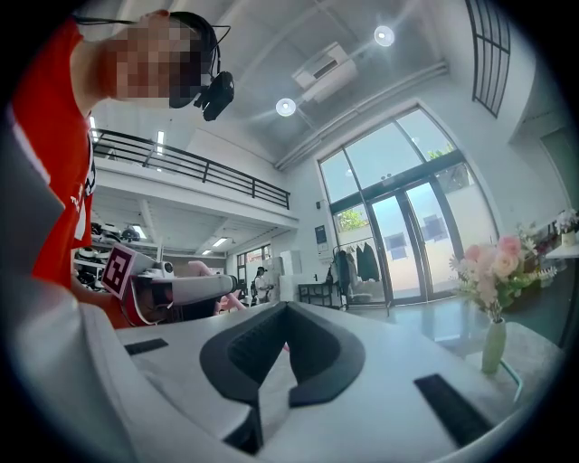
Operator: Distance of the spot at (276, 103) from the lens, in m? Use a full sentence.
Robot: In this image, the depth of the spot at (276, 103) is roughly 3.17 m.
Operator: Is it the spot at (324, 114) or the spot at (223, 212) that's closer to the camera? Use a full sentence.
Robot: In the comparison between the spot at (324, 114) and the spot at (223, 212), the closer to the camera is the spot at (223, 212).
Operator: Depth estimate for the spot at (270, 174), please. Use m. Use a full sentence.
Robot: The spot at (270, 174) sits 4.35 m from the camera.
Operator: In this picture, how far from the camera is the spot at (280, 208), in m? Use a full sentence.
Robot: The spot at (280, 208) sits 3.85 m from the camera.
